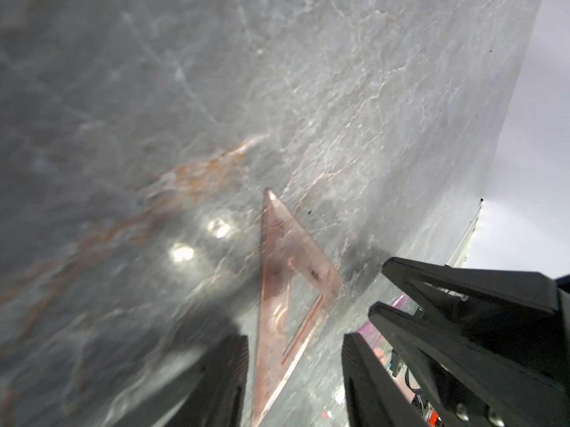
Guess how far the brown triangle is from the lens. Give it in cm. (Use "null" if it's out of view.)
Answer:
10.4 cm
Say the depth of point (243,164). Give it in cm.
Answer:
7.4 cm
How far away from the viewer does point (496,301) sit (cm)?
Answer:
11.9 cm
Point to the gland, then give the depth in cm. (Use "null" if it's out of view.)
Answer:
null
